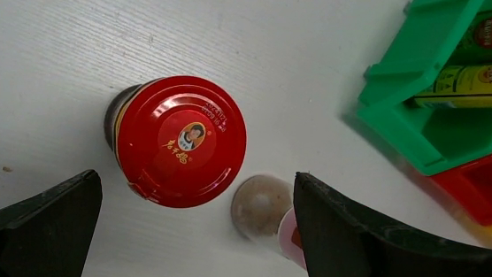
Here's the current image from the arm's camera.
Straight-line range from the fingertips to the green bin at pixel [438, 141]: 0.35 m.
From the end effector fingertips to the red-lidded jar at pixel [176, 131] it is 0.03 m.
